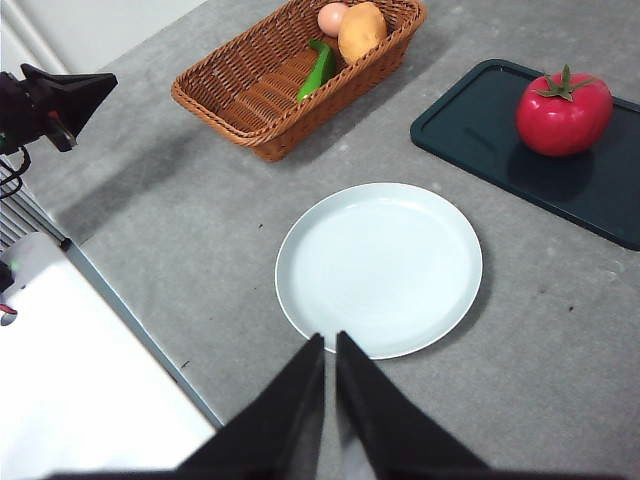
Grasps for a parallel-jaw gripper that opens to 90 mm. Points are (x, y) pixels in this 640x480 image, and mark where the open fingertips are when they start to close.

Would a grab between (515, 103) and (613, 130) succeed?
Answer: Yes

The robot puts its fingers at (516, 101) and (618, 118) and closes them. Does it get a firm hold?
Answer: Yes

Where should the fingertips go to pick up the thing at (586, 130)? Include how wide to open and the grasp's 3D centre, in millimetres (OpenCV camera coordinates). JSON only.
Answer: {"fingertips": [[510, 111], [615, 123]], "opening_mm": 90, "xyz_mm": [217, -114, 423]}

